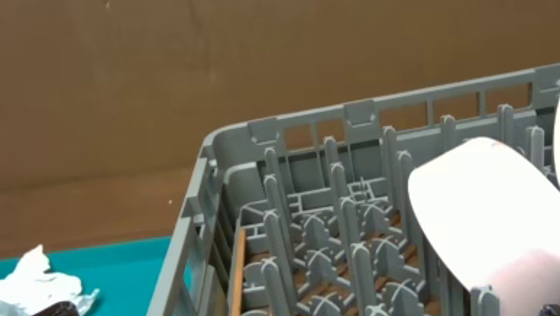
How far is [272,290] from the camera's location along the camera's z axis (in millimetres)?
269

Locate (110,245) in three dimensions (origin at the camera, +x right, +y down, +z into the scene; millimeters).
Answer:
(-164, 85, 465)

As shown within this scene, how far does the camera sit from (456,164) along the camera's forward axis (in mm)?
270

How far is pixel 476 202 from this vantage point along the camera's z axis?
0.806ft

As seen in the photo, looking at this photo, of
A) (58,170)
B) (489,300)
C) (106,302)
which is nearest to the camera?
(489,300)

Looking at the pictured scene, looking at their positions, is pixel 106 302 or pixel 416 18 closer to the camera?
pixel 106 302

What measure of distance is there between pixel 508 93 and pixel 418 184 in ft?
0.86

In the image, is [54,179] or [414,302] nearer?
[414,302]

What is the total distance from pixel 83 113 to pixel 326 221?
1.249ft

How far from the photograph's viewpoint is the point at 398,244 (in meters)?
0.39

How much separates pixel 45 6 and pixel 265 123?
0.33 m

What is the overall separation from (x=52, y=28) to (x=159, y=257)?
1.090ft

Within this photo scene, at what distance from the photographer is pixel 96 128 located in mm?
645

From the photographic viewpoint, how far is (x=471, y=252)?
0.761 feet

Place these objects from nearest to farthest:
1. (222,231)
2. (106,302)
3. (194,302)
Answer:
(194,302)
(222,231)
(106,302)

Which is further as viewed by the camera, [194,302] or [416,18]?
[416,18]

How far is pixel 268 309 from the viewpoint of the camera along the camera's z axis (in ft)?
1.18

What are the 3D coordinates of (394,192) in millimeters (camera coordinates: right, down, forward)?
(108, 32, 437)

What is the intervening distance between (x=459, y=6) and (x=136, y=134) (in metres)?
0.44

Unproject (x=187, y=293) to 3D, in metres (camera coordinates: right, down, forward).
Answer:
(-0.052, 0.077, 0.271)

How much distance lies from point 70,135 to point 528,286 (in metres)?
0.60

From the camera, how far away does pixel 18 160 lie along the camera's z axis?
677 millimetres

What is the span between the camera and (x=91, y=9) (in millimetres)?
575
